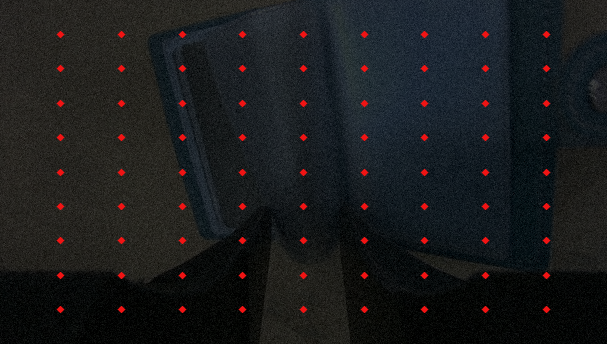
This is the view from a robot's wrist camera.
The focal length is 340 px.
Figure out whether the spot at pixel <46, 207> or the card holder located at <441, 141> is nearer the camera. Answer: The card holder located at <441, 141>
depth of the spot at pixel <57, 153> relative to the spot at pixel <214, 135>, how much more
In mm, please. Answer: 40 mm
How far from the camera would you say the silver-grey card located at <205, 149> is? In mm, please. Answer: 165 mm
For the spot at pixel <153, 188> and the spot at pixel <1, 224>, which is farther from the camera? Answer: The spot at pixel <1, 224>
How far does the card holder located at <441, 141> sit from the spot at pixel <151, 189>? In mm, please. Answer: 151 mm
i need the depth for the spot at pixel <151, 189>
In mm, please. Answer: 189 mm
